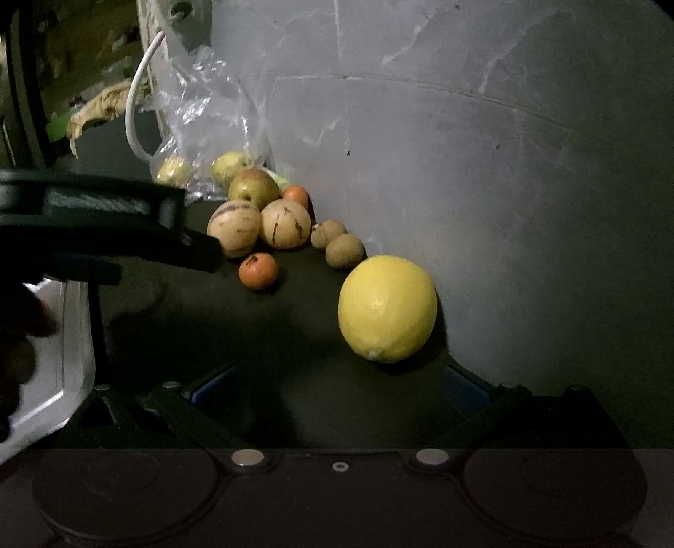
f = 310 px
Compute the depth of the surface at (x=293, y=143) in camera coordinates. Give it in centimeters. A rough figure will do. 29
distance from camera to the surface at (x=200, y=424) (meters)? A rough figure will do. 0.07
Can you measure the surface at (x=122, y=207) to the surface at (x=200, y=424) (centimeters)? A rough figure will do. 9
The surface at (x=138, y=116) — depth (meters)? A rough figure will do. 0.81
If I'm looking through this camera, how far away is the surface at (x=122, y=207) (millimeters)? 98
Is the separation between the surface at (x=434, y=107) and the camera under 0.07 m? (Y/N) N
